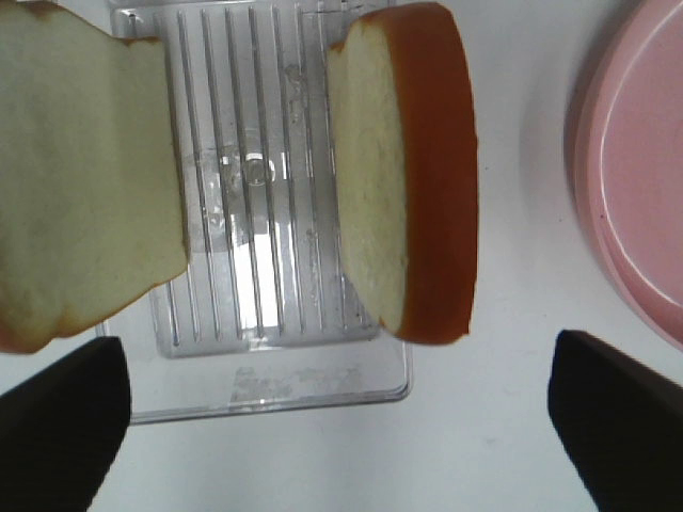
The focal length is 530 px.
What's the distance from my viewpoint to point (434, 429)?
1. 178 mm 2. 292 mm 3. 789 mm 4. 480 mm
2
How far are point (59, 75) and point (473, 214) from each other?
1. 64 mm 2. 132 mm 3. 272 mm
2
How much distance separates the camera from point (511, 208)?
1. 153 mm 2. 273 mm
2
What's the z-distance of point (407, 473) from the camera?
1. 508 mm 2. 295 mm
2
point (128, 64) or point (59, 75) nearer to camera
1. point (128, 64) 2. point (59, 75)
2
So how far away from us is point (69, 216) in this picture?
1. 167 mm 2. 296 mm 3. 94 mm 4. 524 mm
1
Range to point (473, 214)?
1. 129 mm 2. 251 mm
1
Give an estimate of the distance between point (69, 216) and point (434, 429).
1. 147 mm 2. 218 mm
2
